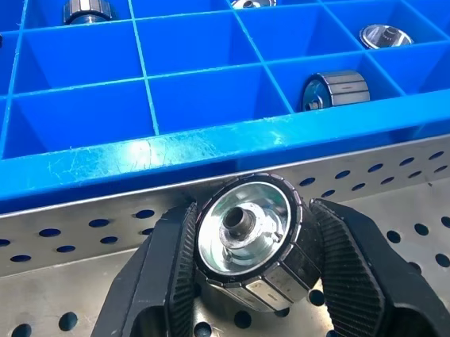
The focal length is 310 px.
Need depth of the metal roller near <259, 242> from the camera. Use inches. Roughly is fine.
3 in
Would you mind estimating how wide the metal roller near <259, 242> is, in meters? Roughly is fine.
0.03 m
